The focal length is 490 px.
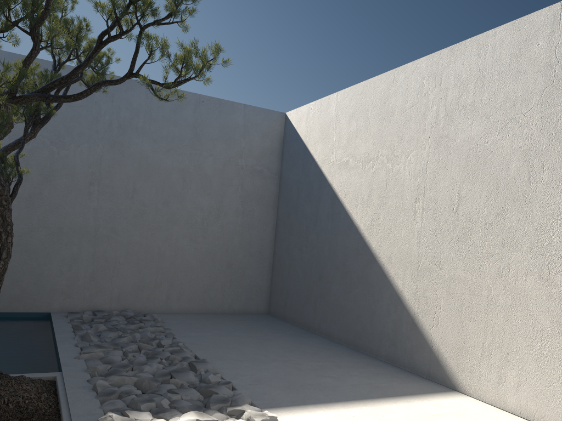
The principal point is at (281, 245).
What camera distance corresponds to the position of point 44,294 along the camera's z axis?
212 inches

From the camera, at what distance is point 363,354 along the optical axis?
467cm

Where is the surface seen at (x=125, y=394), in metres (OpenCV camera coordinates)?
(-0.95, 0.91, 2.96)

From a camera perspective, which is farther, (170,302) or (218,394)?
(170,302)

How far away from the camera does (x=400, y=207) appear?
174 inches

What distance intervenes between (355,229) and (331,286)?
2.41 ft

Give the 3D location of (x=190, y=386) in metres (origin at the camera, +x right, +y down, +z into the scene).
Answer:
(-0.61, 0.95, 3.26)

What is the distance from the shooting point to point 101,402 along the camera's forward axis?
9.46ft

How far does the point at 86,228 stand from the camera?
554 cm

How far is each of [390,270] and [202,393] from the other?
2.16 metres

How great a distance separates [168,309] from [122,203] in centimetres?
140

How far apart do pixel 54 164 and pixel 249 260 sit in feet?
8.58

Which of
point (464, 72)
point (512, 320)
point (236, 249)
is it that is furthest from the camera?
point (236, 249)

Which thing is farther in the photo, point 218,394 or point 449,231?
point 449,231

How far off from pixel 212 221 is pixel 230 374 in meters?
2.93

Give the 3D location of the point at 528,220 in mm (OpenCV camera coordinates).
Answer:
(1670, -169, 3279)

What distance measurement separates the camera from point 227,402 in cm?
295

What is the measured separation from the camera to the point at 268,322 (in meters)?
6.01

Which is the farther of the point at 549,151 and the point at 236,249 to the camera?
the point at 236,249

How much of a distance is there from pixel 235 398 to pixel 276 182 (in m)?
4.00

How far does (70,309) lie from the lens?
550 centimetres

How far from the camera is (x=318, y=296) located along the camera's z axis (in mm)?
5555

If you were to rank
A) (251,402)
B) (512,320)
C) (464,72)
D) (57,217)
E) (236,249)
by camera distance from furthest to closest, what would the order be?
(236,249)
(57,217)
(464,72)
(512,320)
(251,402)
